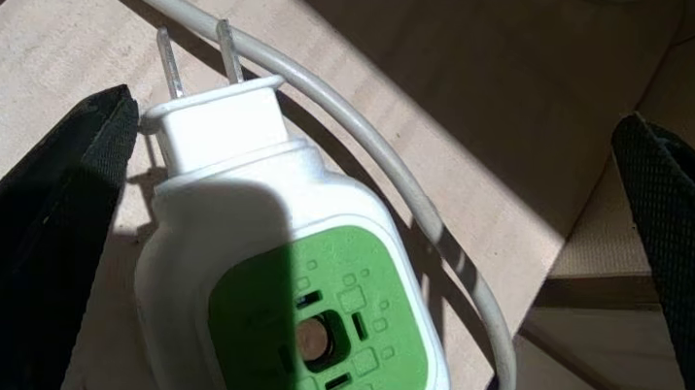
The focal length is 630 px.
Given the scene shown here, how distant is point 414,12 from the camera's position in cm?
23.2

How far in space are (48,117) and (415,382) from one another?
0.129 meters

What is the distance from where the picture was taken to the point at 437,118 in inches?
8.98

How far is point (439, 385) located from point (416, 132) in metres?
0.121

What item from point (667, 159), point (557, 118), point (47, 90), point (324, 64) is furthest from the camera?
point (557, 118)

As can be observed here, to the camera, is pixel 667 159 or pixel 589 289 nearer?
pixel 667 159

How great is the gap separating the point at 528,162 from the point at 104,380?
16.4 cm

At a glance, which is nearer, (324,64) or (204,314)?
(204,314)

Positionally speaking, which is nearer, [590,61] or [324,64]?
[324,64]

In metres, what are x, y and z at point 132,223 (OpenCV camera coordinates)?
(-0.063, 0.008, 0.181)

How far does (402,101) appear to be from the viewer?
0.223m

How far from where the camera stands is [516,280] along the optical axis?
23.0 cm

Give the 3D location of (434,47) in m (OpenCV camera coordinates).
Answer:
(0.032, -0.056, 0.232)

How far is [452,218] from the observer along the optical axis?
0.224 m

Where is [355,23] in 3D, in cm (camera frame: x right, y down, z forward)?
(0.2, -6.2, 22.1)

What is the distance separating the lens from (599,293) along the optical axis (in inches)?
8.77

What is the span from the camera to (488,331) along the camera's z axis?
0.672 ft

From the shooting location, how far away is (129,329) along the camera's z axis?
177 millimetres

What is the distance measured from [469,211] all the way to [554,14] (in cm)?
9.7

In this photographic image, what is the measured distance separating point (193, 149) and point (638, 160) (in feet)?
0.267

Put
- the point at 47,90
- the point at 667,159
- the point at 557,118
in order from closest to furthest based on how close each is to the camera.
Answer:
the point at 667,159, the point at 47,90, the point at 557,118

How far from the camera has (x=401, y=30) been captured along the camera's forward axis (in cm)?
22.8

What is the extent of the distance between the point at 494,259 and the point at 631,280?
0.149ft
